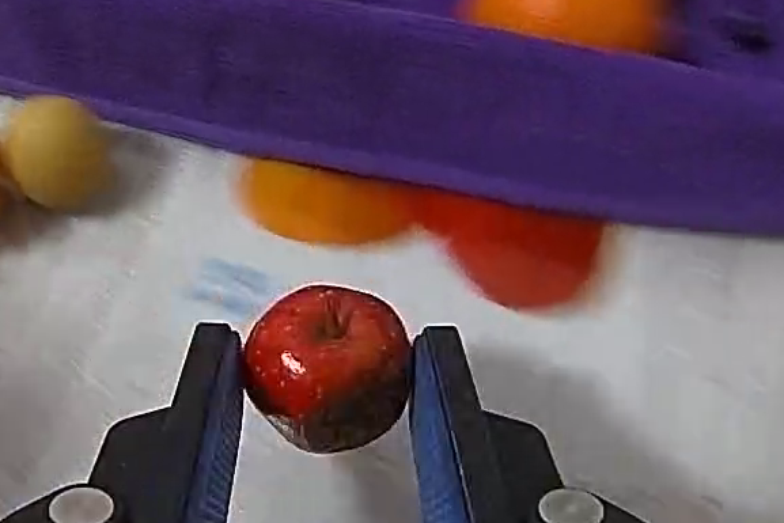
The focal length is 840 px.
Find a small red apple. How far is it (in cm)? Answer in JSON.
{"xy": [328, 351], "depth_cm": 10.5}
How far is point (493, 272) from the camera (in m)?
0.165
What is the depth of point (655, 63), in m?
0.151
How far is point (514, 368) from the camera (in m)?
0.150
